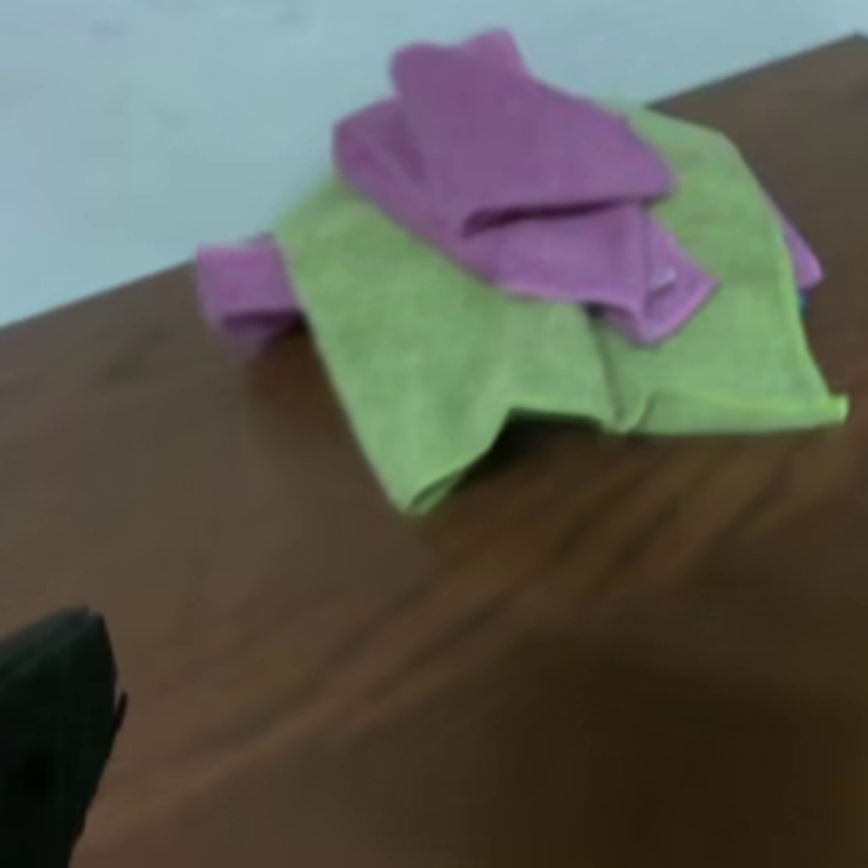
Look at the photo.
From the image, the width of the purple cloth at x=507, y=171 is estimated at 9 cm.
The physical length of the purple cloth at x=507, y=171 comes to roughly 16 cm.
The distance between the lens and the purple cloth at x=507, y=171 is 37 cm.
